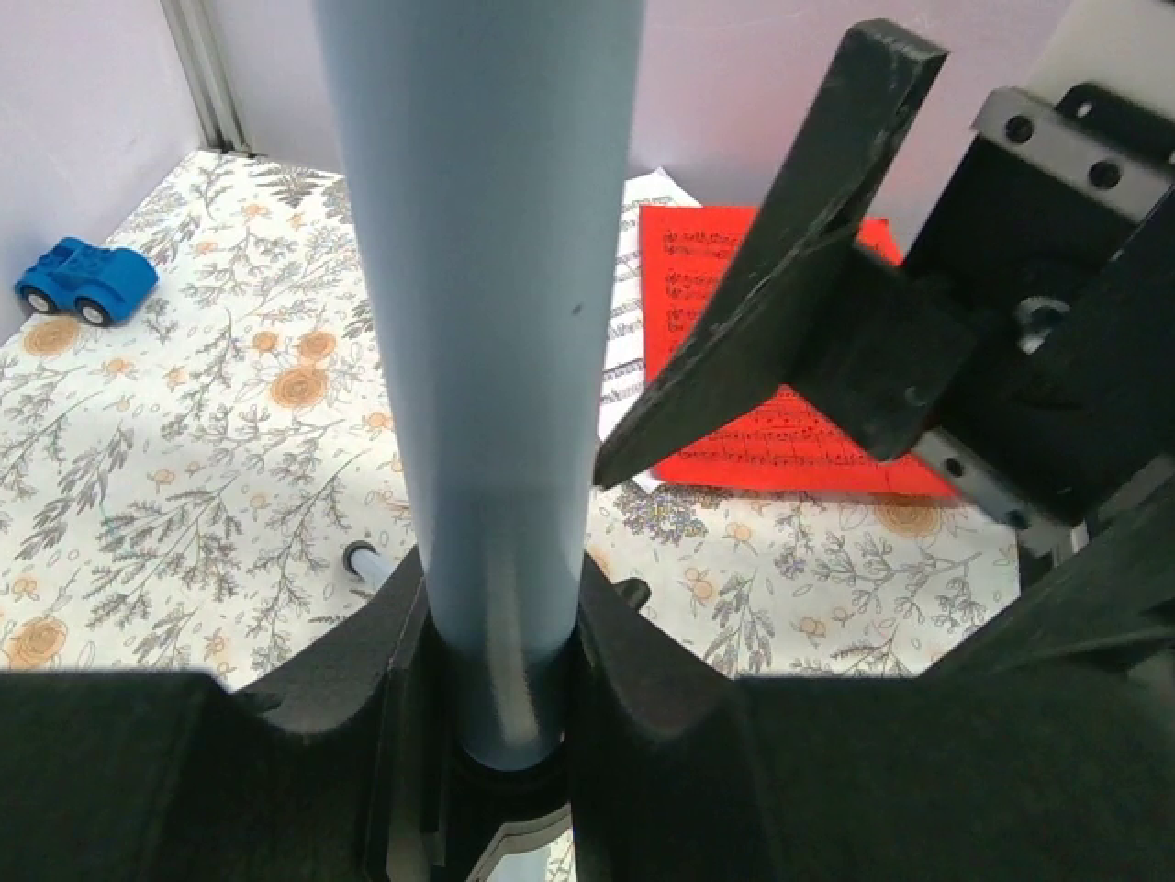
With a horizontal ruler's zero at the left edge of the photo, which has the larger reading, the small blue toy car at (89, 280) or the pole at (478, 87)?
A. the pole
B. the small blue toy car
A

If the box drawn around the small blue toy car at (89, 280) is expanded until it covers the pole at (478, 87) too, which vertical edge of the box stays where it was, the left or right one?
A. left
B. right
A

